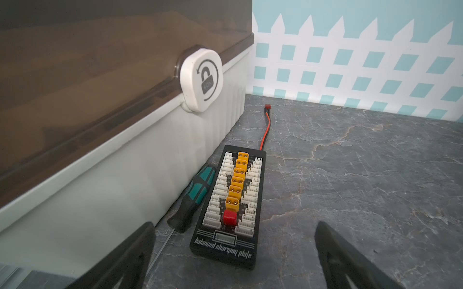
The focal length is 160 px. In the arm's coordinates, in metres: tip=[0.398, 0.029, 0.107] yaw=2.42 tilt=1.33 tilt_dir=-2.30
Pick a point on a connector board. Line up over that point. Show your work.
Connector board: pixel (224, 240)
Going straight down, the gripper lands at: (231, 275)
Gap right in the image ≈ -0.008 m
Gap up in the image ≈ 0.023 m
Image right, in the arm's axes = (cos(yaw), sin(yaw)) = (cos(2.42), sin(2.42)) = (-0.751, 0.661)
Image up, in the arm's axes = (-sin(yaw), cos(yaw)) = (-0.661, -0.751)
Move = gap right × image right + gap up × image up = -0.008 × (-0.751, 0.661) + 0.023 × (-0.661, -0.751) = (-0.009, -0.023) m
Target = tip + move = (0.398, 0.029) + (-0.009, -0.023) = (0.389, 0.006) m
Length of the move = √((-0.009)² + (-0.023)²) = 0.025 m
Lined up already (within 0.02 m)? 0.025 ≥ 0.02, so no
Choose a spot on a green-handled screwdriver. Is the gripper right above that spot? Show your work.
Green-handled screwdriver: pixel (179, 222)
Going straight down, the gripper lands at: (231, 275)
Gap right in the image ≈ -0.057 m
Gap up in the image ≈ 0.039 m
Image right, in the arm's axes = (cos(yaw), sin(yaw)) = (cos(2.42), sin(2.42)) = (-0.751, 0.661)
Image up, in the arm's axes = (-sin(yaw), cos(yaw)) = (-0.661, -0.751)
Move = gap right × image right + gap up × image up = -0.057 × (-0.751, 0.661) + 0.039 × (-0.661, -0.751) = (0.017, -0.067) m
Target = tip + move = (0.398, 0.029) + (0.017, -0.067) = (0.415, -0.038) m
Length of the move = √(0.017² + (-0.067)²) = 0.069 m
Lined up (within 0.02 m)? 0.069 ≥ 0.02, so no
